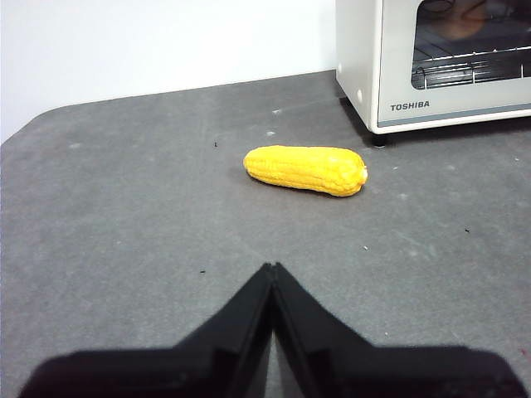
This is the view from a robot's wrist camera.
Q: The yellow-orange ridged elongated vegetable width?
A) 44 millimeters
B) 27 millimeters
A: A)
